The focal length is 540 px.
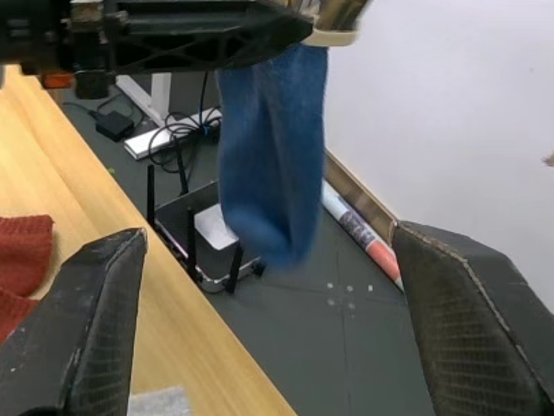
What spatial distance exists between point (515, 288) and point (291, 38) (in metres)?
0.160

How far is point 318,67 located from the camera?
242mm

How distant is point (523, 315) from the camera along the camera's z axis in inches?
2.79

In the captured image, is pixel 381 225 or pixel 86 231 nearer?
pixel 86 231

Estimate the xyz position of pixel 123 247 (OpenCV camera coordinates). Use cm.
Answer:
(-2.7, 0.7, 9.2)

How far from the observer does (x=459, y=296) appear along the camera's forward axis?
8.0 cm

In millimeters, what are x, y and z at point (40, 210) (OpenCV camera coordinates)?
(-175, 2, 378)

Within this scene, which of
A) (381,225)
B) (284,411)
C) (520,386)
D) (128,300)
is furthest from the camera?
(381,225)

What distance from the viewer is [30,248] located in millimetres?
348

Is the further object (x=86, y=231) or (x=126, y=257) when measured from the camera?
(x=86, y=231)

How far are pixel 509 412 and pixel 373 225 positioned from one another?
126.1cm

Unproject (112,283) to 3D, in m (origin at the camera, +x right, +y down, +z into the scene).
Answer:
(-0.025, 0.012, 0.080)

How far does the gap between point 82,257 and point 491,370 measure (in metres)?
0.062

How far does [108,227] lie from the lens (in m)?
0.379

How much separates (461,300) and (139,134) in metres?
1.348

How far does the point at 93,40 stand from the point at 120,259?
0.357ft

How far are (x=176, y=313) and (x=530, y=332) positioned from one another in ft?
0.963

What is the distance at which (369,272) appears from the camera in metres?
1.262

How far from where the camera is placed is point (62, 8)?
0.168 meters

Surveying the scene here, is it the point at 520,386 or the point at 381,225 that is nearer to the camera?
the point at 520,386

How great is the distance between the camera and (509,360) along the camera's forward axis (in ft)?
0.220

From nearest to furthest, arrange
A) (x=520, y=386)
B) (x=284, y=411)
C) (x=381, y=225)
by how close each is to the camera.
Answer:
1. (x=520, y=386)
2. (x=284, y=411)
3. (x=381, y=225)

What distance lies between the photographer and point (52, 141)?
431mm
